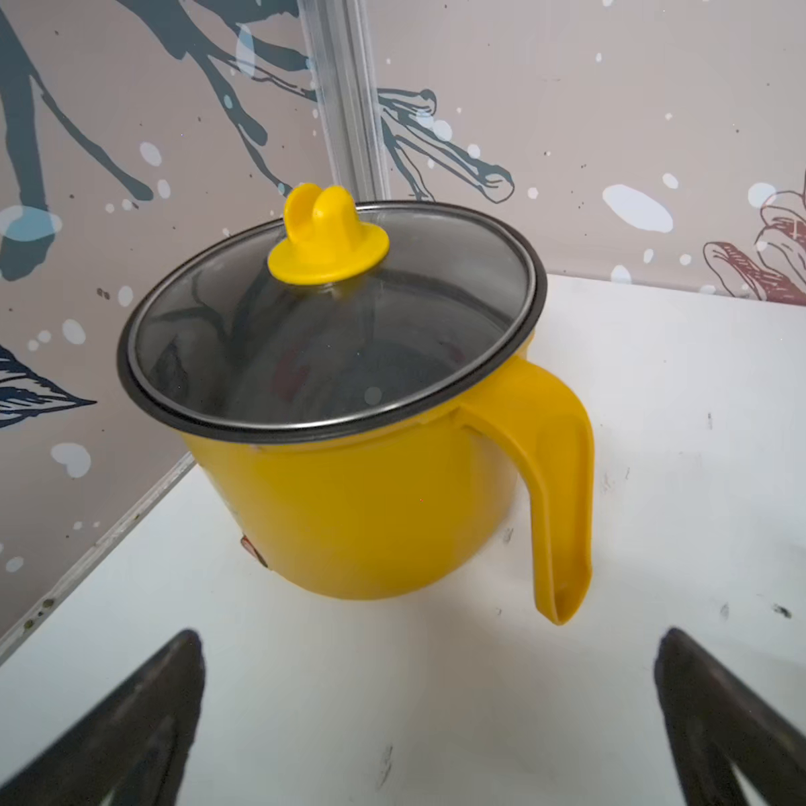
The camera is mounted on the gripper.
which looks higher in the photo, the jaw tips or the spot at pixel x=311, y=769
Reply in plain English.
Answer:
In the photo, the jaw tips appear higher than the spot at pixel x=311, y=769.
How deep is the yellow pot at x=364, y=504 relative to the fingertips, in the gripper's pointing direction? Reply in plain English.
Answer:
Projected onto the approach axis, the distance from the fingertips to the yellow pot at x=364, y=504 comes to 2.4 inches.
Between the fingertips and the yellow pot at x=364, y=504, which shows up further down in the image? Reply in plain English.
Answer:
The fingertips are further down in the image.
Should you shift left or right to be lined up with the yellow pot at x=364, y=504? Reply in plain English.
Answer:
Horizontally, the yellow pot at x=364, y=504 is offset from the gripper to the left.
